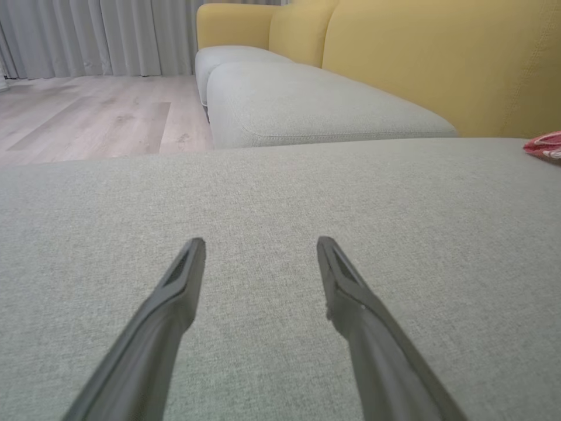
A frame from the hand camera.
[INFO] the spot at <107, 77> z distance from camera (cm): 293.0
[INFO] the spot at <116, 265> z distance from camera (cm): 18.7
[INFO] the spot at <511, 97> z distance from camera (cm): 66.7
